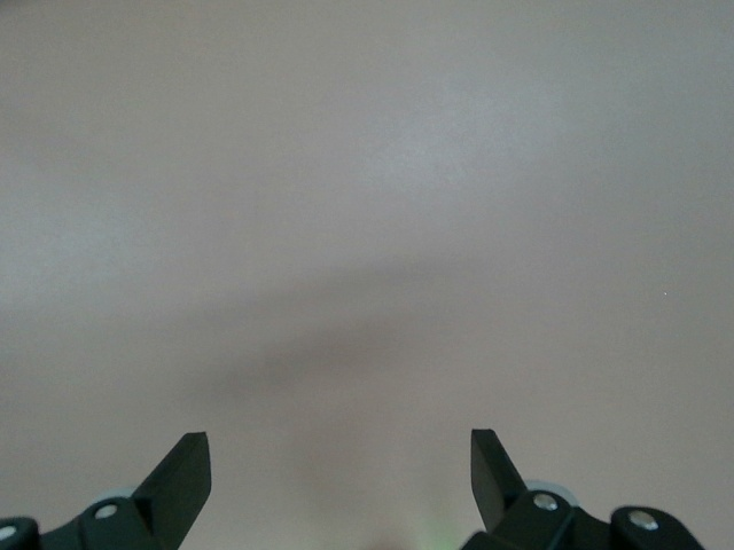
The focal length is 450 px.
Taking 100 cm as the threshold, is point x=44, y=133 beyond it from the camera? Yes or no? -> no
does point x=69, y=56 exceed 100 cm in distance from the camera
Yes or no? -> no
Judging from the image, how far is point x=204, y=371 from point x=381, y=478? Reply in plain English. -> It's about 31.6 cm.
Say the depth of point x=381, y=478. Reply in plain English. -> Around 68.2 cm.
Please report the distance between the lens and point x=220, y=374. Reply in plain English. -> It's about 67.0 cm away.
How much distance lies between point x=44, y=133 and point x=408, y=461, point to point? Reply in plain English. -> Best guess: 71.6 cm.
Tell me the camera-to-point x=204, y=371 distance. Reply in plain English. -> 67.1 cm, roughly.
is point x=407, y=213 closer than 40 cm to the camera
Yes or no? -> no
